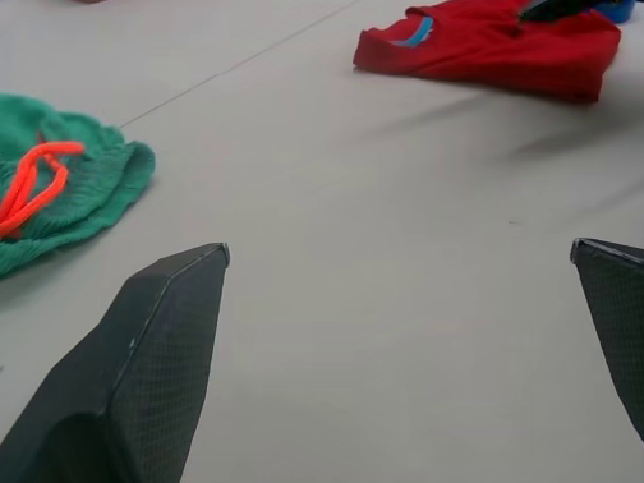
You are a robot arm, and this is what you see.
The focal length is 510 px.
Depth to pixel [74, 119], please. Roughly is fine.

It's 34 cm away.

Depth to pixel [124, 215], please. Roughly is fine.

It's 28 cm away.

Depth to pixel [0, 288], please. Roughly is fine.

It's 23 cm away.

